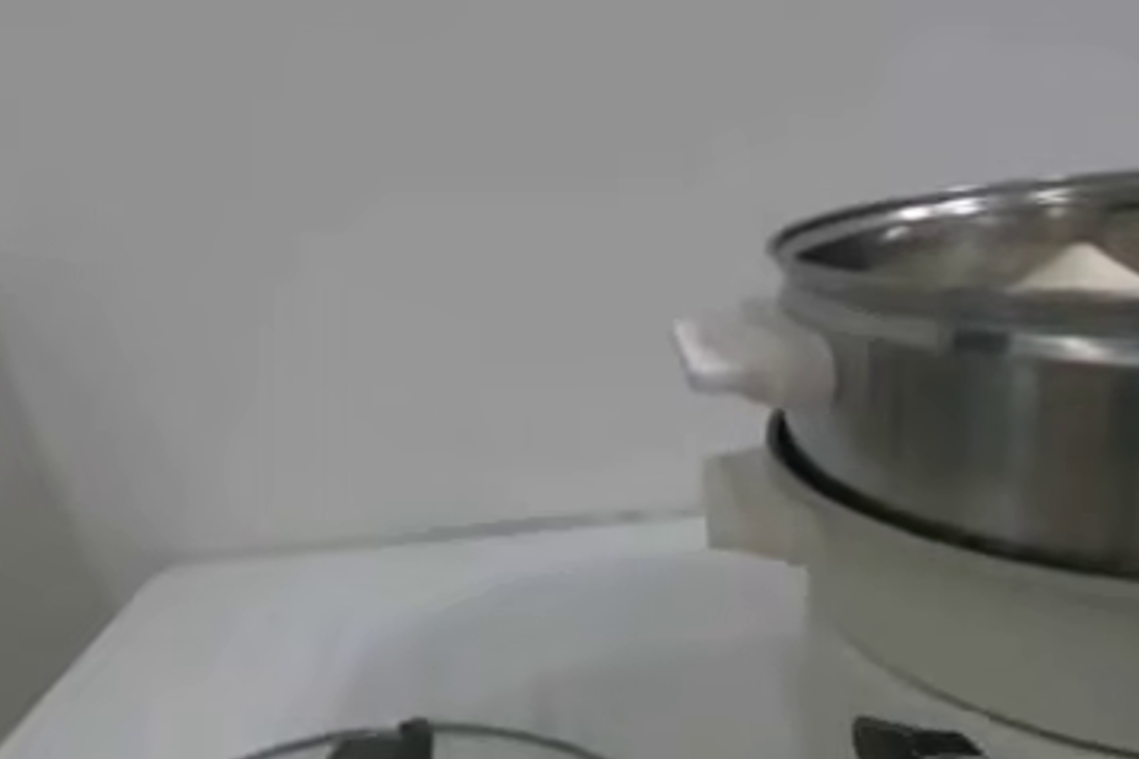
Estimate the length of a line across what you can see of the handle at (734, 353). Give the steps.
Actual span ≈ 5.0 cm
Edge pixels: (681, 353), (831, 353)
Apparent span = 831 − 681 = 150 px
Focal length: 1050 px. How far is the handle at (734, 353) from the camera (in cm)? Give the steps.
Distance = focal length × actual span / apparent span = 1050 × 5.0 / 150 = 35.0 cm
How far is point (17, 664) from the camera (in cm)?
75.9
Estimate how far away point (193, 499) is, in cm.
71.8
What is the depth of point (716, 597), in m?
0.603
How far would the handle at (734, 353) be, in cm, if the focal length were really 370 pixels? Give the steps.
Distance = focal length × actual span / apparent span = 370 × 5.0 / 150 = 12.3 cm
